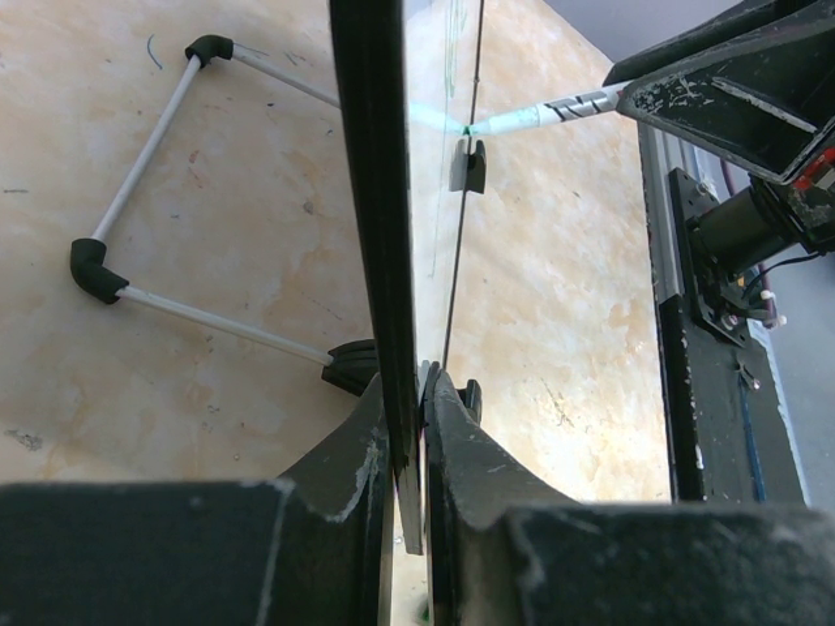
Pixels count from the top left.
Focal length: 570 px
- does the tool need to go right to center on the marker at (573, 107)
Reply YES or NO.
- YES.
- What depth would a depth sensor at the camera report for the marker at (573, 107)? Tell me briefly.
- Roughly 9.1 inches from the viewpoint.
